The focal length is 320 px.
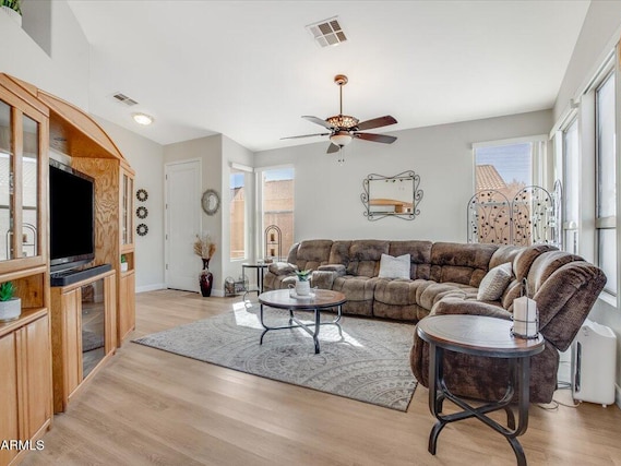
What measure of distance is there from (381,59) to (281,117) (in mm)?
1979

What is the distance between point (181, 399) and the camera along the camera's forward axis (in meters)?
2.27

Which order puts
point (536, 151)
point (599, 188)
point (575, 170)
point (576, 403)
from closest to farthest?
point (576, 403) < point (599, 188) < point (575, 170) < point (536, 151)

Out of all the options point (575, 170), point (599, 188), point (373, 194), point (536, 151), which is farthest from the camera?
point (373, 194)

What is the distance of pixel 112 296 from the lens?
3.07 metres

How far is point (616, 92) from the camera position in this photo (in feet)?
7.00

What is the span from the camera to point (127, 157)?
19.4 ft

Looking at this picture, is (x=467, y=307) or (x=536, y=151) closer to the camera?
(x=467, y=307)

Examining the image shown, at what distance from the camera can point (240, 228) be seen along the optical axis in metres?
6.42

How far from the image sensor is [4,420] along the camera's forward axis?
155 centimetres

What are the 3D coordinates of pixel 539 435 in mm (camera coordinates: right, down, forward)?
(1304, 1154, 1819)

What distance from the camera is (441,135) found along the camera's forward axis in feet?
16.3

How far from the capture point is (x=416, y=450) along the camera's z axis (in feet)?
5.64

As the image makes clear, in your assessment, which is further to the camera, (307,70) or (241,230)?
(241,230)

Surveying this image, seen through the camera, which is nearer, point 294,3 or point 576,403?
point 576,403

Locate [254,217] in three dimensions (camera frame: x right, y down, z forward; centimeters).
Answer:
(-113, -31, 661)

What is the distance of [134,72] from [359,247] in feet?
12.9

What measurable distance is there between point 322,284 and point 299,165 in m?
2.60

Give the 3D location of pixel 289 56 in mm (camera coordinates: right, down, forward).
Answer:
(-224, -1923, 3515)

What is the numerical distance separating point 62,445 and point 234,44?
3.60m

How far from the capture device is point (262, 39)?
330 cm

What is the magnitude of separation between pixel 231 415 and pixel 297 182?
4673mm

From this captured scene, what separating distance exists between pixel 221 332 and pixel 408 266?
8.88 feet
